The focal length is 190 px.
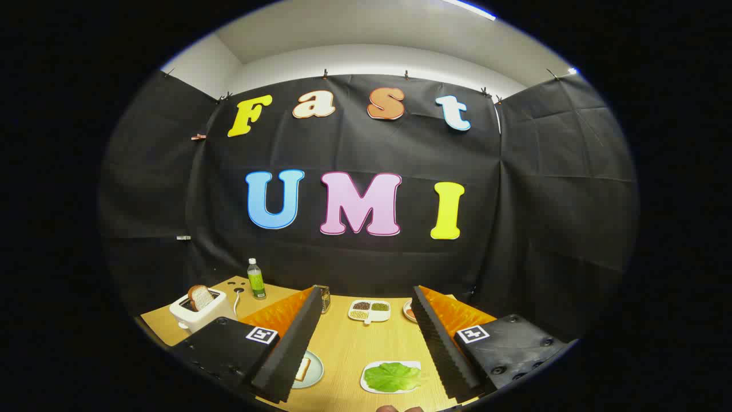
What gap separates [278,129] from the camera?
81.9 centimetres

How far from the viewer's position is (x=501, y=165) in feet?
2.817

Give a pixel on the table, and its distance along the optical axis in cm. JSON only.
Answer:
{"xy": [348, 348], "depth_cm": 40.4}

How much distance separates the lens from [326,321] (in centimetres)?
55.1

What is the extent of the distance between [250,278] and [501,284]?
123.2cm

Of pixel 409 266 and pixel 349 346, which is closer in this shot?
pixel 349 346

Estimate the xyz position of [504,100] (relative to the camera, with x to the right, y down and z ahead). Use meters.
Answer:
(0.874, -0.851, 0.758)

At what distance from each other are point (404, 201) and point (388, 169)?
0.182m

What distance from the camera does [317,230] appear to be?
828 millimetres

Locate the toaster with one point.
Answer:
(199,316)

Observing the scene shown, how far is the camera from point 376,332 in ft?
1.619

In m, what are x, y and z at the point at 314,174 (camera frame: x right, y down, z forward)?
(-0.265, -0.209, 0.825)

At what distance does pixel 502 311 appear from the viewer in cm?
72.5

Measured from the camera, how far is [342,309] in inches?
25.36

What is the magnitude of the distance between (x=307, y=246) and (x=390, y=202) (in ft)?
1.464

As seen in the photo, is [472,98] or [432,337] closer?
[432,337]

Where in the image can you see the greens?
(392, 376)

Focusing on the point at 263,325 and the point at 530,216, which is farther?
the point at 530,216

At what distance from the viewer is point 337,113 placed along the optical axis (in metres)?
0.822

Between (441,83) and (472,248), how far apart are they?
114.8 cm
